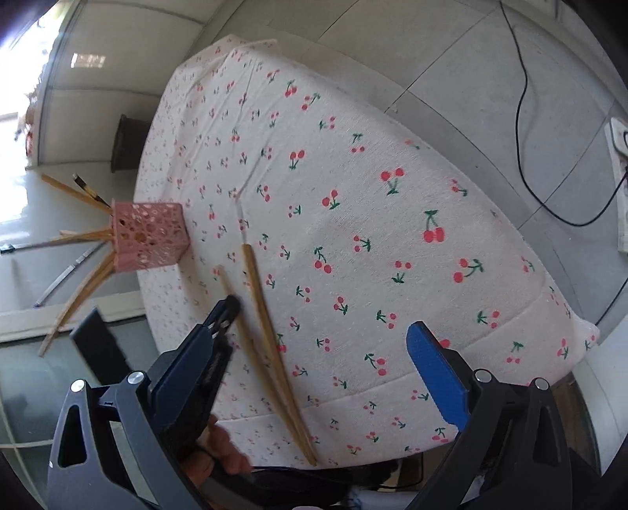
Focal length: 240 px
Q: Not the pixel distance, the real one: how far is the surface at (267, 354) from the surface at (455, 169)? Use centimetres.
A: Just about 21.0 cm.
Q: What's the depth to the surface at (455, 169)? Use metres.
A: 0.113 m, roughly.
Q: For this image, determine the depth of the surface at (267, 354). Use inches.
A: Roughly 8.3 in from the viewpoint.
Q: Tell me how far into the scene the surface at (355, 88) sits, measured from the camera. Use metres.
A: 0.387 m.
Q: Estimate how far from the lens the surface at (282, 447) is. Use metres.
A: It's 0.227 m away.
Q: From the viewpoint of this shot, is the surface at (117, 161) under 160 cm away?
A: Yes
